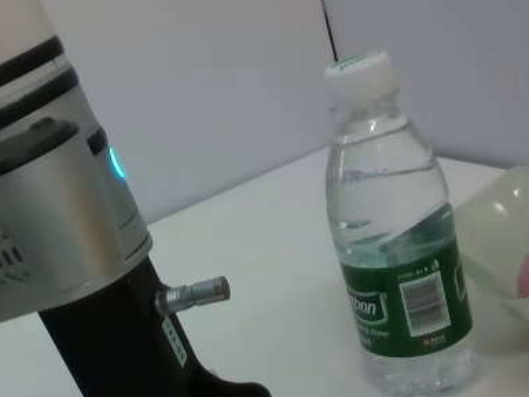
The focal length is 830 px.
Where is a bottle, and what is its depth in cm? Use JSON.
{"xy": [403, 268], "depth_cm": 40.3}
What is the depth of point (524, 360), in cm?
45.2
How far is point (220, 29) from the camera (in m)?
0.851
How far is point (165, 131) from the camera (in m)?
0.867
